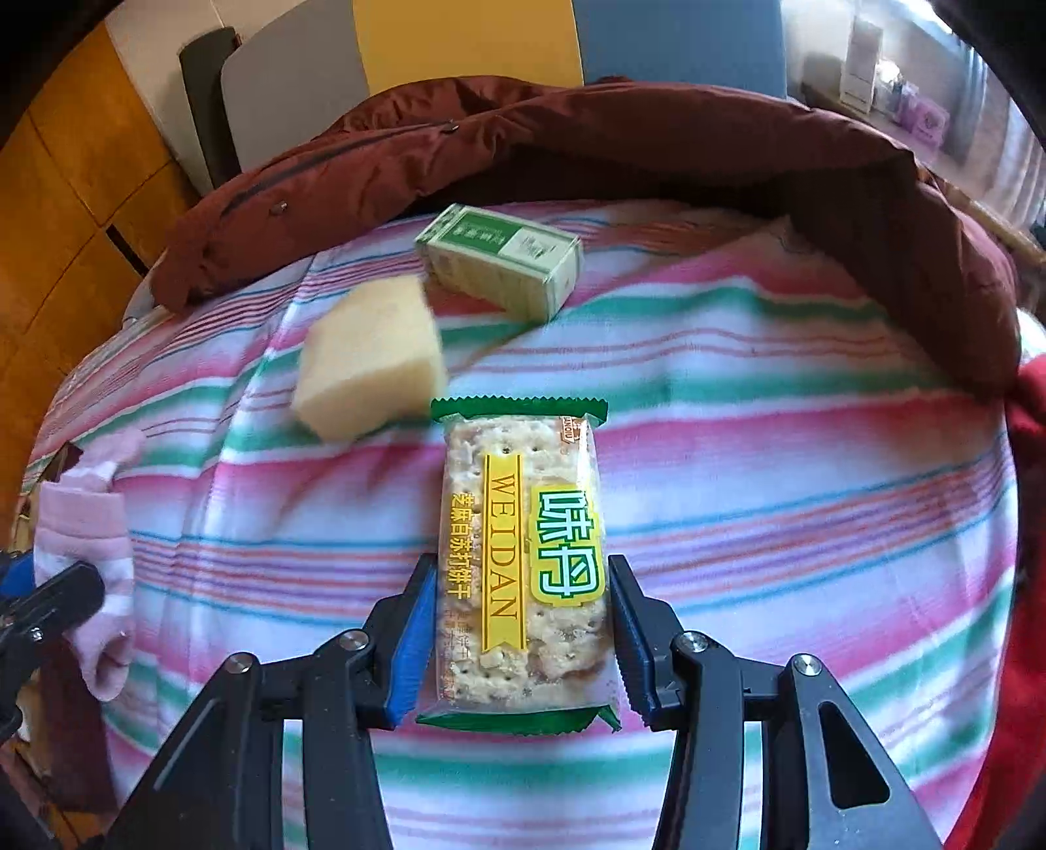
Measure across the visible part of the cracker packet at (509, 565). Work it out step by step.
Physical size: about 4.7 cm
Opposite edges: (439, 564), (606, 567)
Apparent size = sqrt((606 - 439)^2 + (567 - 564)^2) = 167 px
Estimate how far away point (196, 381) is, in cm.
20.5
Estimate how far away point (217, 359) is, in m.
0.212
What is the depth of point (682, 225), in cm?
19.1
